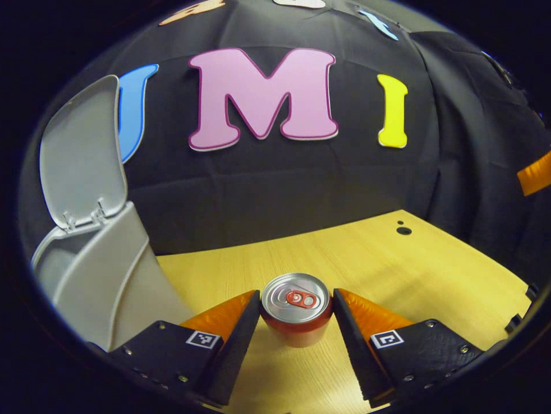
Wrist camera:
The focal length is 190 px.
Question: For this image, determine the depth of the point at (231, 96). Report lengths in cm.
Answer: 33.3

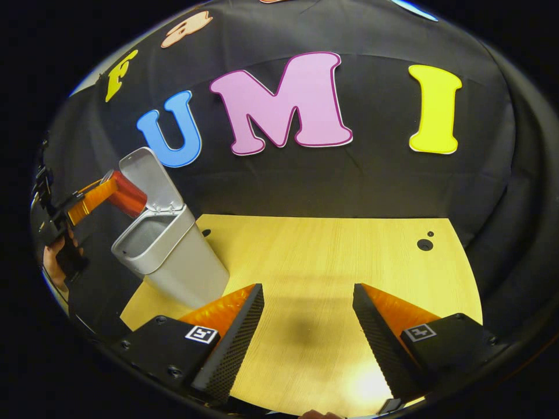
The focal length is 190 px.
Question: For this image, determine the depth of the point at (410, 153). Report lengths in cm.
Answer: 39.5

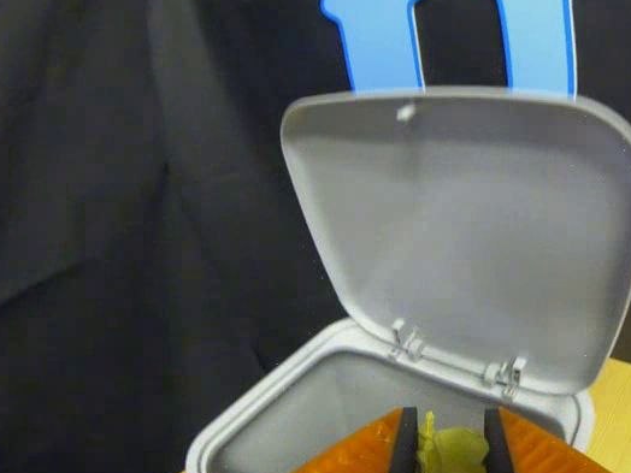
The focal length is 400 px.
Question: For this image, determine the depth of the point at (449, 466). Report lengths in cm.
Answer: 10.0

